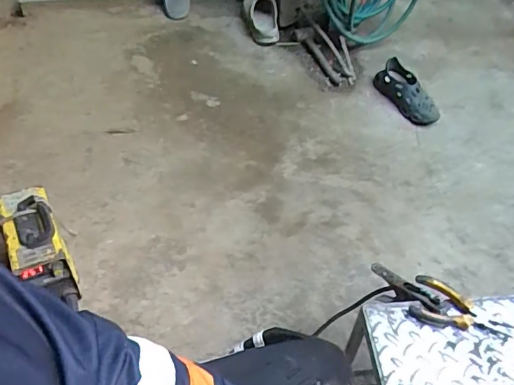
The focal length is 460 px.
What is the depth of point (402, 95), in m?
1.49
